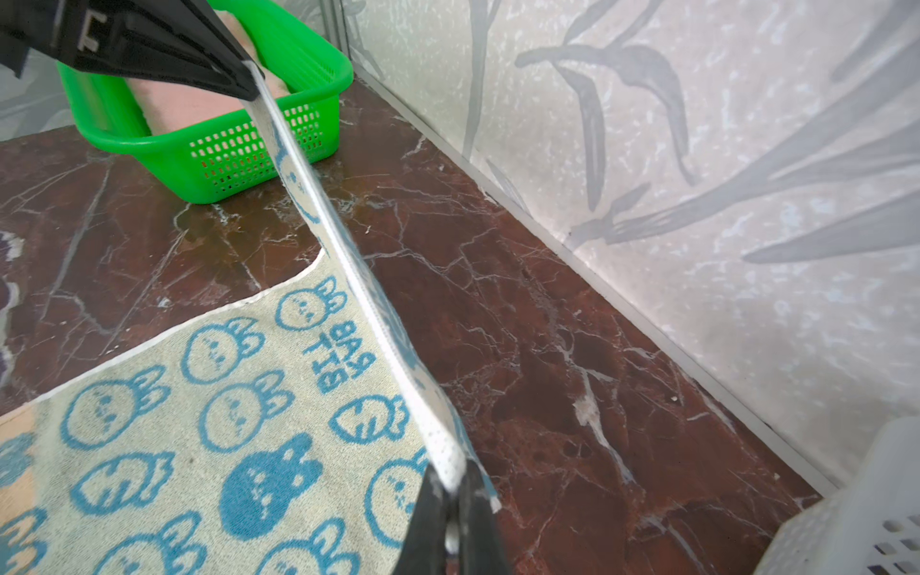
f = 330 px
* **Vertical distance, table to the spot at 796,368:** 39 mm
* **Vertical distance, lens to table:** 268 mm
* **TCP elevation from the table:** 162 mm
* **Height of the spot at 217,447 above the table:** 0 mm
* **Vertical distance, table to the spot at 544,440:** 0 mm
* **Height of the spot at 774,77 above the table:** 187 mm
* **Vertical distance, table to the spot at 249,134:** 72 mm
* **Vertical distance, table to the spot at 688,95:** 161 mm
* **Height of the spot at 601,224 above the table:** 33 mm
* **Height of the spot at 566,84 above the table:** 128 mm
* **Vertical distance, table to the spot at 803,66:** 195 mm
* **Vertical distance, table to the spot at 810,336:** 67 mm
